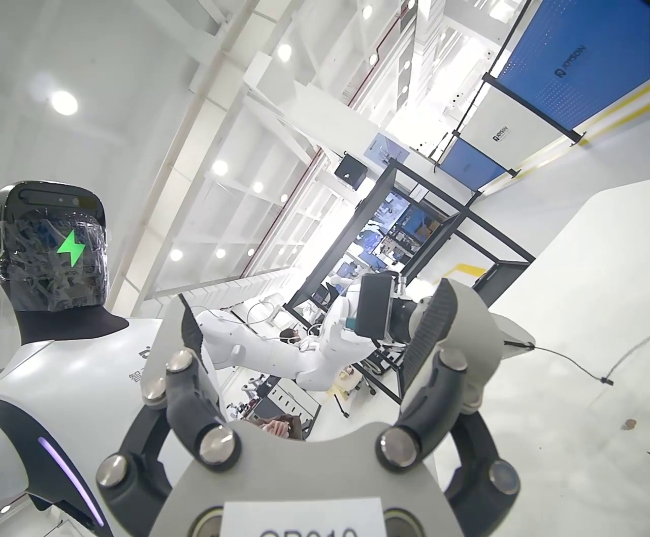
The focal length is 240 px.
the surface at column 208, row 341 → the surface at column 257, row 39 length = 3.55 m
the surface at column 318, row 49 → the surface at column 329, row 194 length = 2.57 m
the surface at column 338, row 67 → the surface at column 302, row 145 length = 1.42 m
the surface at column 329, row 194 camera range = 5.41 m
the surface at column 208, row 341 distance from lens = 0.54 m
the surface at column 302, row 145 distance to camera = 4.58 m
